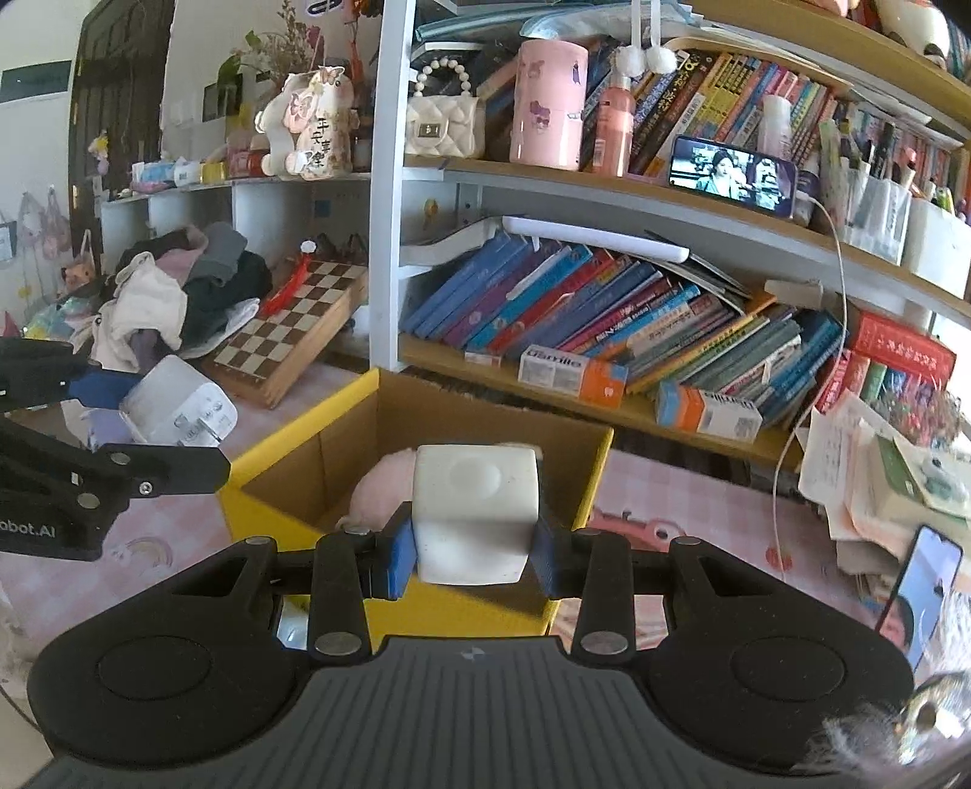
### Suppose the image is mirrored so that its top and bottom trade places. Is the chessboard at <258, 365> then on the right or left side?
left

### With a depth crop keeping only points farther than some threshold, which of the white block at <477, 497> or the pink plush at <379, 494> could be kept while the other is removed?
the pink plush

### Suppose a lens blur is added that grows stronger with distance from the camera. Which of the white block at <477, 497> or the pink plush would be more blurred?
the pink plush

